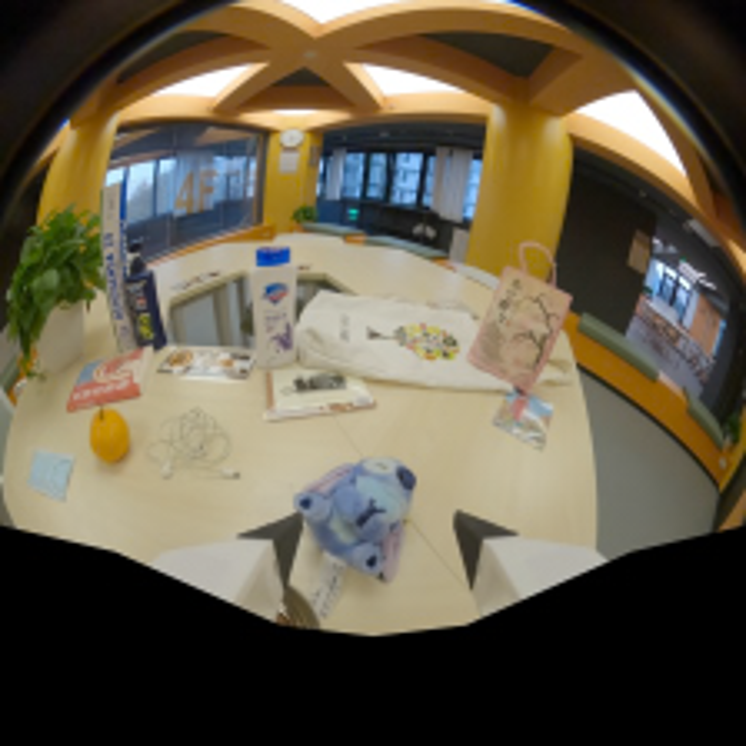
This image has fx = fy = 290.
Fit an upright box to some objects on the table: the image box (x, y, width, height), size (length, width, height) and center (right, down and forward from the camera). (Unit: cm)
1. blue plush toy: [293, 456, 123, 123]; [10.3, 9.9, 7.9]; [-0.7, 13.6, 25.1] cm

